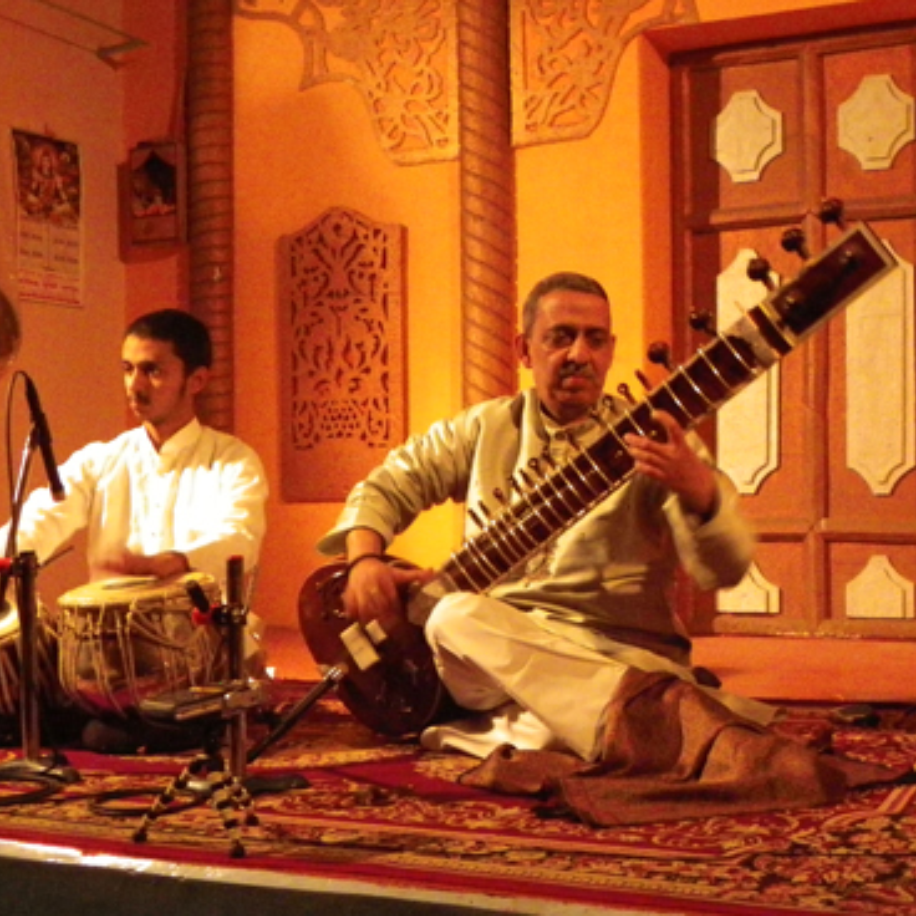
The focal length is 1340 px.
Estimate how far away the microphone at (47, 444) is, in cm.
264.6
